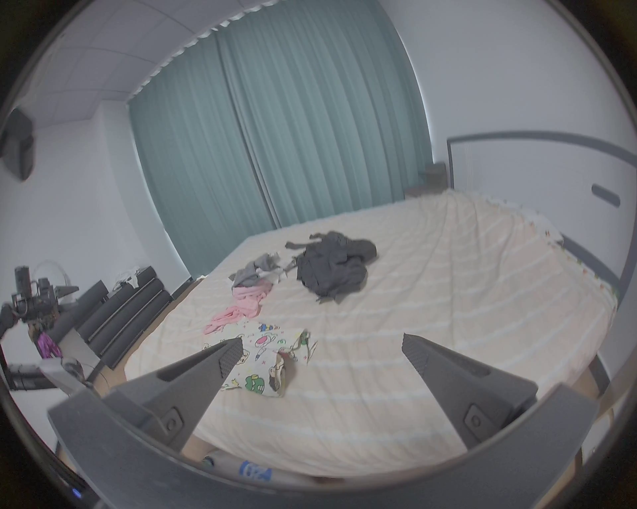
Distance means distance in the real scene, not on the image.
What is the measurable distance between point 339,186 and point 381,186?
0.422 metres

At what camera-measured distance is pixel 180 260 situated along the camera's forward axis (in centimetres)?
203.5

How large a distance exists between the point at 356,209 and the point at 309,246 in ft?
3.622

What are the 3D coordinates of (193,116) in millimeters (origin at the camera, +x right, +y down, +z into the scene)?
(-1315, -1468, 1244)

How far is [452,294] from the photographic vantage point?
40.5cm

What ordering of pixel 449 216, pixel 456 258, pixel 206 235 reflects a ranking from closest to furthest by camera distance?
1. pixel 456 258
2. pixel 449 216
3. pixel 206 235

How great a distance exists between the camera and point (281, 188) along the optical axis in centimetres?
164.0

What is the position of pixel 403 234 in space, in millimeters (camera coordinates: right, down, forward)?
(427, -102, 803)

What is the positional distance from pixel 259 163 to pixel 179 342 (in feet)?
5.200

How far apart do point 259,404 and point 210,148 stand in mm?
2085

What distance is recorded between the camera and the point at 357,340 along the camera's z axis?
389 millimetres

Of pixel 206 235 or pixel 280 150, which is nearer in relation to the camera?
pixel 280 150

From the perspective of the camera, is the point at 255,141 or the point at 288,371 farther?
the point at 255,141

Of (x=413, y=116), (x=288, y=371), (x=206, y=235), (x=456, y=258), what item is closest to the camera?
(x=288, y=371)

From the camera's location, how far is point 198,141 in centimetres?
138.6

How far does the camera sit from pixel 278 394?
0.979ft

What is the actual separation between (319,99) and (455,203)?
142.4 centimetres

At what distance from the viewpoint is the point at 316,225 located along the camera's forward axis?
1.337 m

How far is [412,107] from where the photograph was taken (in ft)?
3.918

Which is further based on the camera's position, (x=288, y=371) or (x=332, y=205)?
(x=332, y=205)

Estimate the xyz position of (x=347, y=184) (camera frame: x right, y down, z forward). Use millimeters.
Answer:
(281, -687, 1583)

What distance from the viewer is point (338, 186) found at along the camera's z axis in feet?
5.260

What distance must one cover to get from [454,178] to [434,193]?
0.223m
